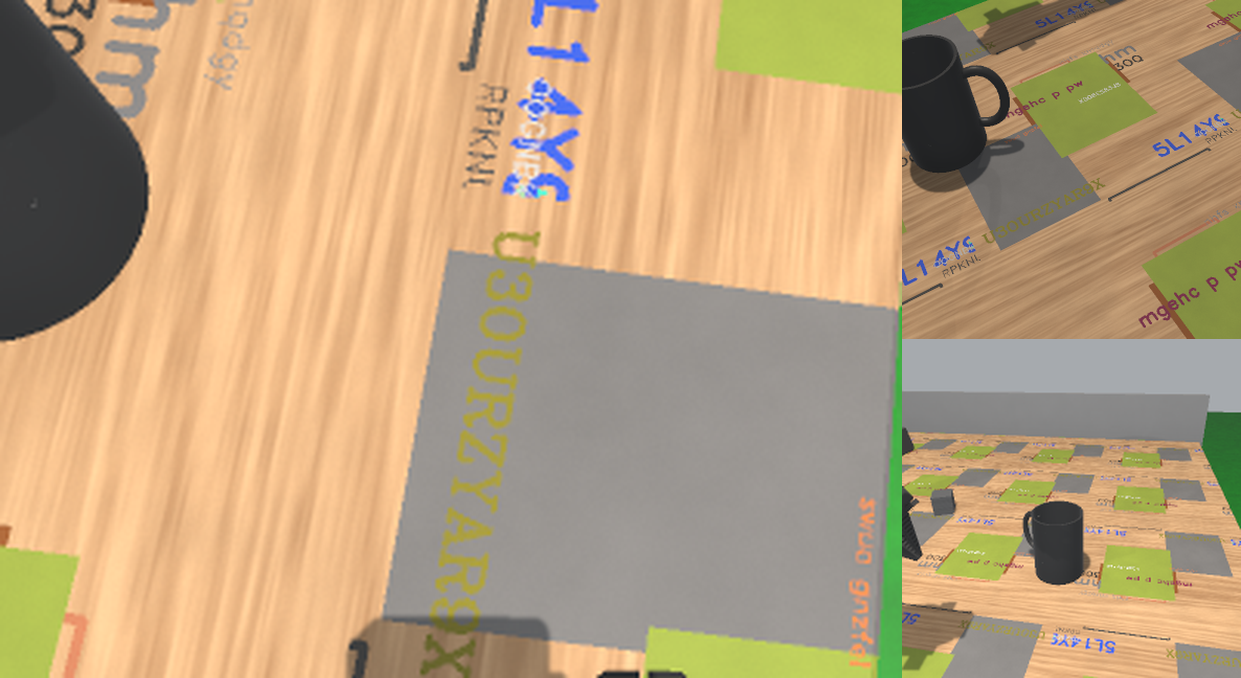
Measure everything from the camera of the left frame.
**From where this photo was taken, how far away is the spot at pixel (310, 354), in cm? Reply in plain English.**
Relative to the camera, the spot at pixel (310, 354) sits at a depth of 27.7 cm.

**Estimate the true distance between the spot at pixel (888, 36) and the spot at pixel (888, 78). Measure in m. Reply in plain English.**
In the real scene, the spot at pixel (888, 36) and the spot at pixel (888, 78) are separated by 0.015 m, point to point.

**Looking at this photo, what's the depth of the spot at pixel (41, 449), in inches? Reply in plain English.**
The distance between the lens and the spot at pixel (41, 449) is 10.9 in.

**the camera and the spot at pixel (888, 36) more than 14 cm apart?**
Yes.

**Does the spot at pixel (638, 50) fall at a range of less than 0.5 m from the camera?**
Yes.

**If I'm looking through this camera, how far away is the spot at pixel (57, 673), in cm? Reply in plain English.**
Seen from the camera, the spot at pixel (57, 673) lies at a depth of 25.7 cm.

